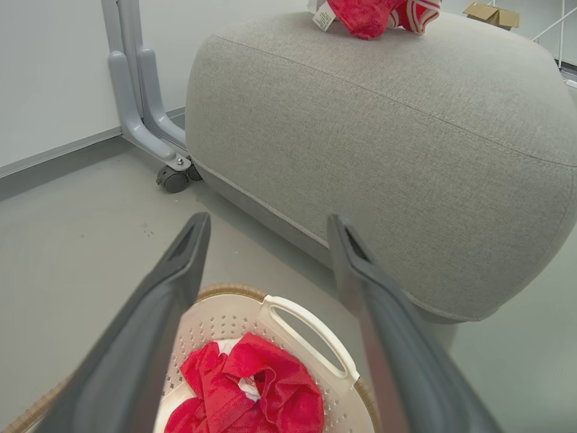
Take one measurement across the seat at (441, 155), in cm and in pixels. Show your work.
True size: about 49.4 cm
Edge pixels: (218, 33), (572, 227)
Size in the image = sqrt((572 - 218)^2 + (227 - 33)^2) = 404 px
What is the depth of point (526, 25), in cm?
262.6
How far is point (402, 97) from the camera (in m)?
0.319
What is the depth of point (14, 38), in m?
0.440
